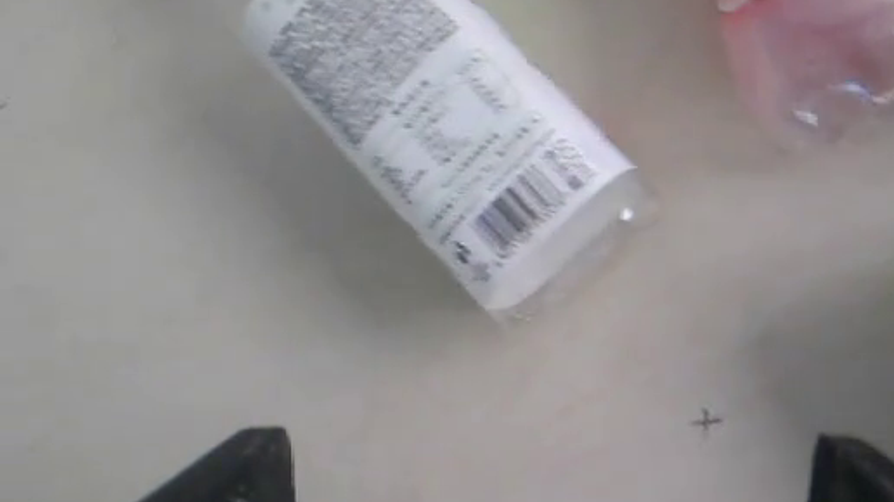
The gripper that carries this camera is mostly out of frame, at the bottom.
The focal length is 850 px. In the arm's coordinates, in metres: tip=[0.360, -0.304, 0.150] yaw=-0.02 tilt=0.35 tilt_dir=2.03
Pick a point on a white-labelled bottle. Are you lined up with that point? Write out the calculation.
White-labelled bottle: at (506, 179)
Spot straight below the gripper: (639, 336)
Error right in the picture ~ -0.033 m
Error up in the picture ~ 0.050 m
Picture right, in the arm's axes = (cos(yaw), sin(yaw)) = (cos(-0.02), sin(-0.02)) = (1.000, -0.020)
Picture up, in the arm's axes = (-sin(yaw), cos(yaw)) = (0.020, 1.000)
Move = error right * picture right + error up * picture up = -0.033 * (1.000, -0.020) + 0.050 * (0.020, 1.000) = (-0.032, 0.051) m
Target = tip + move = (0.360, -0.304) + (-0.032, 0.051) = (0.328, -0.253) m
Distance to move = sqrt((-0.032)**2 + 0.051**2) = 0.060 m
Lined up (within 0.02 m)? 0.060 >= 0.02, so no
